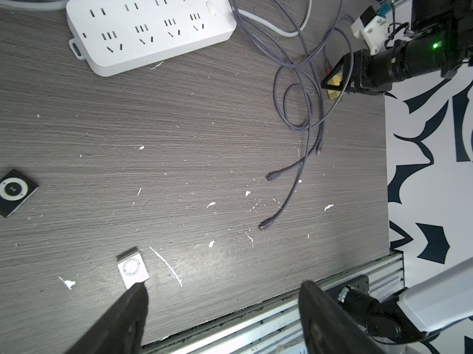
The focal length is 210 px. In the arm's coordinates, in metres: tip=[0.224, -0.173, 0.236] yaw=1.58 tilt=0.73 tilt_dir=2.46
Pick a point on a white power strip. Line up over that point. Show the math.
White power strip: pixel (128, 34)
Spot straight below the gripper: (141, 227)
Offset right in the image: about -0.027 m
Offset up in the image: about 0.229 m
Image right, in the arm's axes = (cos(yaw), sin(yaw)) = (cos(1.58), sin(1.58)) = (-0.009, 1.000)
Image up, in the arm's axes = (-sin(yaw), cos(yaw)) = (-1.000, -0.009)
Move = offset right * image right + offset up * image up = -0.027 * (-0.009, 1.000) + 0.229 * (-1.000, -0.009) = (-0.229, -0.029) m
New position = tip + move = (0.224, -0.173) + (-0.229, -0.029) = (-0.005, -0.202) m
Length of the move = sqrt((-0.229)^2 + (-0.029)^2) = 0.231 m
Lined up before moving (within 0.02 m)? 0.231 >= 0.02, so no
